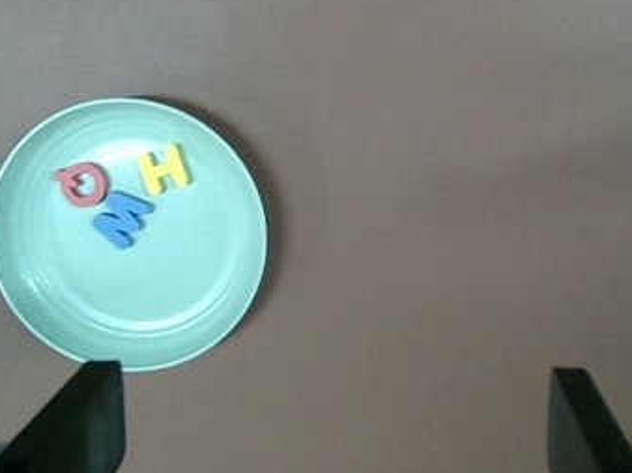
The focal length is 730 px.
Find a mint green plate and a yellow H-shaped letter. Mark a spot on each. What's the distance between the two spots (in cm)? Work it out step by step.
Mint green plate: pixel (150, 303), depth ≈ 54.0 cm
Yellow H-shaped letter: pixel (172, 167), depth ≈ 52.6 cm
Offset in the image plane ≈ 10.5 cm
Depth offset = 54.0 − 52.6 = 1.4 cm
Distance = √(offset in the image plane² + depth offset²) = √(10.5² + 1.4²) = 10.6 cm
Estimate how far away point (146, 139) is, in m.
0.525
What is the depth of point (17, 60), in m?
0.525
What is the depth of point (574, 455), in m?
0.129
